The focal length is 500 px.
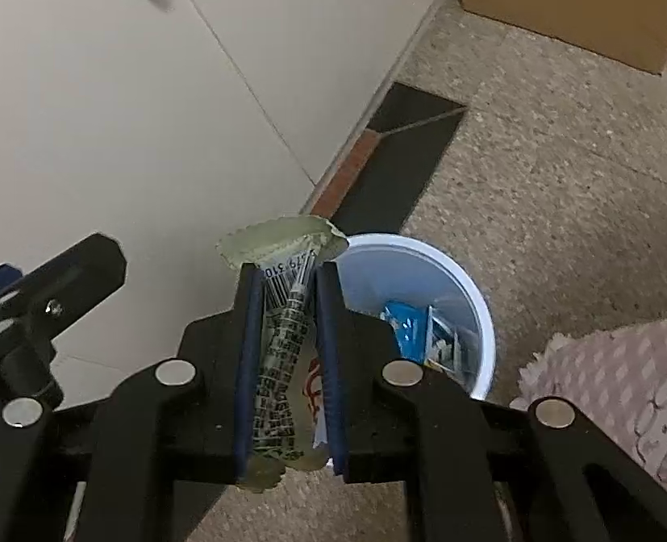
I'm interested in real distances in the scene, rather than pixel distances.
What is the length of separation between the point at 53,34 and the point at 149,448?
0.37 m

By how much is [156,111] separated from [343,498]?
1.940 ft

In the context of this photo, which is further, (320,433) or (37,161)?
(37,161)

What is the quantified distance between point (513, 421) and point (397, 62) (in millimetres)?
848

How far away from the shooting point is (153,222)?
0.52 meters

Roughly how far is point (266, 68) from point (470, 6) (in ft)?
1.84

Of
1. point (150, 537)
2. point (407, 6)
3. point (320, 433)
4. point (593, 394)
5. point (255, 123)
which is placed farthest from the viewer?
point (407, 6)

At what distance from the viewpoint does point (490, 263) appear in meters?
0.74

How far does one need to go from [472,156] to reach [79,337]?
0.65 m

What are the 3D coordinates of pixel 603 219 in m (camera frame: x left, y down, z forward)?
(-0.428, -0.058, 0.706)

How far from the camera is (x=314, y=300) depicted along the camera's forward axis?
11.3cm

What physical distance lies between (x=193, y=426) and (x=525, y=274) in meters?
0.72

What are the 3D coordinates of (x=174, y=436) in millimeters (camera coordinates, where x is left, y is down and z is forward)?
(24, 28, 74)

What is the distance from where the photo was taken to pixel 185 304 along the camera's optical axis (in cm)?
64.5

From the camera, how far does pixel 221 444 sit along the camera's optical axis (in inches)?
2.89

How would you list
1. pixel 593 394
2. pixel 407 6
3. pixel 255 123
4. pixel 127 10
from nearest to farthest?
pixel 593 394 → pixel 127 10 → pixel 255 123 → pixel 407 6

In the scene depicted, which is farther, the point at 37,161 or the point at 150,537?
the point at 37,161

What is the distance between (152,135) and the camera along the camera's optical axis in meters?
0.45

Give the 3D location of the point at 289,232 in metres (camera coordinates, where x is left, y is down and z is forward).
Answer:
(0.011, -0.010, 0.123)

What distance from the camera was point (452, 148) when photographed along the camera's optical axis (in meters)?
0.81

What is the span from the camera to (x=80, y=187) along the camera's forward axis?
0.41 m

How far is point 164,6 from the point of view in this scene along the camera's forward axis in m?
0.38
